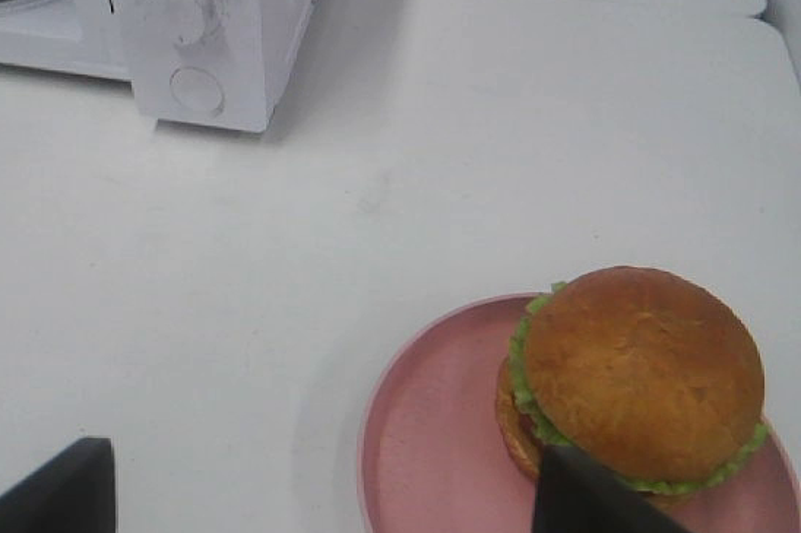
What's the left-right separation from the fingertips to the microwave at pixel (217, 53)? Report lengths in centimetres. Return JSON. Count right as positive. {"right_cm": -6.5}
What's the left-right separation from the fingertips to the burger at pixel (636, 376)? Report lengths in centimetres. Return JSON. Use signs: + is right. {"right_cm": 12.7}
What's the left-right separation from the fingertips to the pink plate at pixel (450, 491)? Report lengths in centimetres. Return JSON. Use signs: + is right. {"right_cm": 6.3}
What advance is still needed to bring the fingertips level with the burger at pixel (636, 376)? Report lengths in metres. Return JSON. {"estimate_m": 0.166}
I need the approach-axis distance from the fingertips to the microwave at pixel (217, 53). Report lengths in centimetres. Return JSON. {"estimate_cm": 39.0}
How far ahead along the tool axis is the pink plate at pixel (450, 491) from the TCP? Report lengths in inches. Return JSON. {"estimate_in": 8.1}
